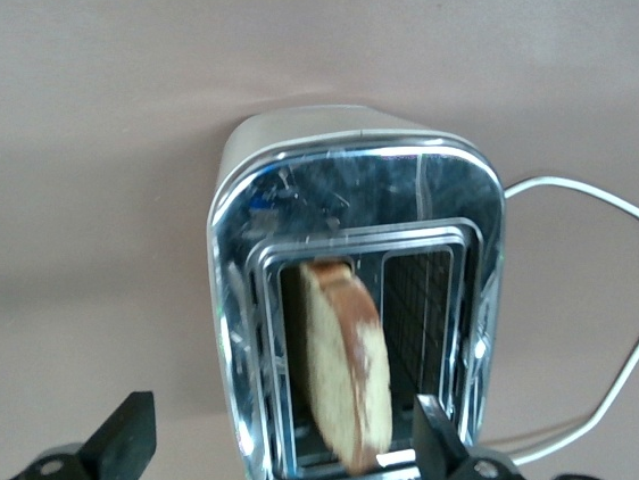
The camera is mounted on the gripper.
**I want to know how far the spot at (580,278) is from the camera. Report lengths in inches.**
Its depth is about 18.6 inches.

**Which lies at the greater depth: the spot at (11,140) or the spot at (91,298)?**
I'd go with the spot at (91,298).

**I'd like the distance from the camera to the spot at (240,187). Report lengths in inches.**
Depth: 7.7 inches.

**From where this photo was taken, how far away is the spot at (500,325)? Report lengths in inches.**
Its depth is about 18.8 inches.

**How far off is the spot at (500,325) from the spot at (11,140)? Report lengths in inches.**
It comes to 19.1 inches.

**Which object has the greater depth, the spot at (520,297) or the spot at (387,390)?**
It's the spot at (520,297).

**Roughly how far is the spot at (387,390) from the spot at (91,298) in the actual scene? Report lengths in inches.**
Estimated: 11.9 inches.

